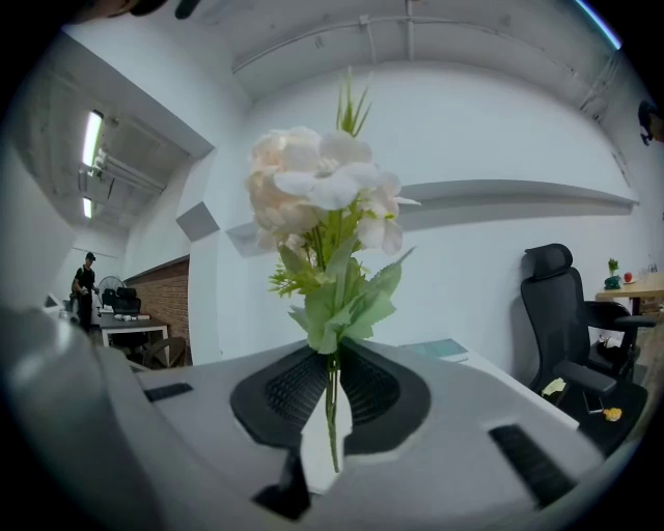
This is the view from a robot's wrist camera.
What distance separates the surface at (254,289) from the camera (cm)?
93.3 cm, roughly.
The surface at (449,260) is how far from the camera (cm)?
Estimated at 65.6 cm.
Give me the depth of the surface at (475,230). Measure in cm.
Close to 63.4 cm.
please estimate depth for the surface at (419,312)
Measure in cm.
The surface at (419,312) sits about 65.8 cm away.
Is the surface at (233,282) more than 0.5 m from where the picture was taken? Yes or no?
yes
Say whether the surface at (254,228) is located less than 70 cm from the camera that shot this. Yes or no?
no
